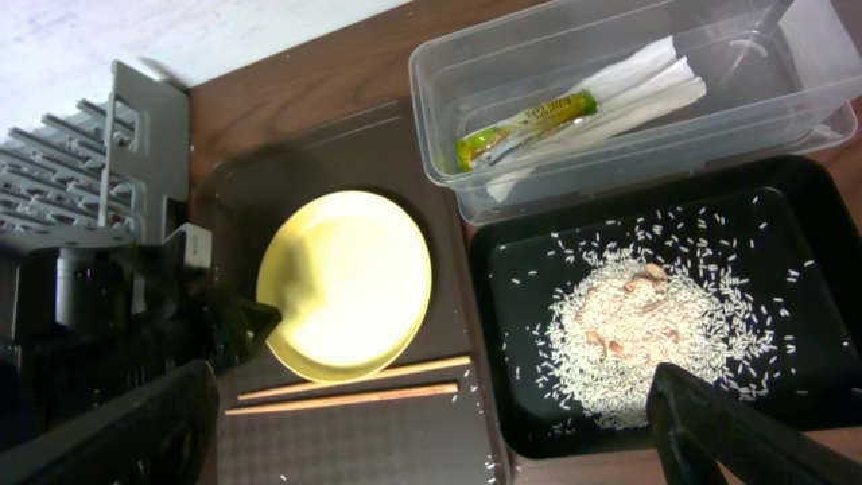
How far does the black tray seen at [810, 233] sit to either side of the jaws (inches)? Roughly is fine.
12 in to the right.
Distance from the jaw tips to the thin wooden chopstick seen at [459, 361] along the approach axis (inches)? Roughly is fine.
9 in.
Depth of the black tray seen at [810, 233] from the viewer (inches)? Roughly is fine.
13 in.
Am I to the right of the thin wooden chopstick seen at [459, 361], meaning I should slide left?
No.
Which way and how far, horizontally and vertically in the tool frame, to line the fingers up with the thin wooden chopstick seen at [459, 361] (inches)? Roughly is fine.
1 in to the right, 7 in down.
